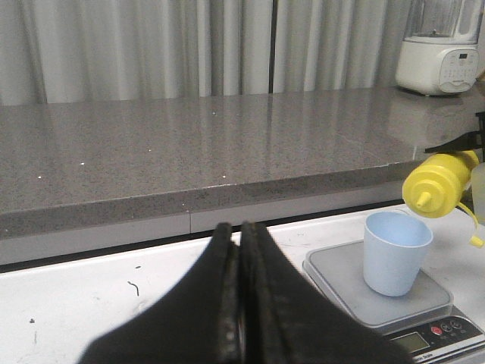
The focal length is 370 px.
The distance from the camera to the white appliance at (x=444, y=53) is 114 cm.
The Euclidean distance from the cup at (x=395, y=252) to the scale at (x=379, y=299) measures 7 cm.
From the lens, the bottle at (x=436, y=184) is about 44 cm away.
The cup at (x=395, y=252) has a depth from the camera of 42 cm.
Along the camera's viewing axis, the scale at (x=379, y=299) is 45 cm out.
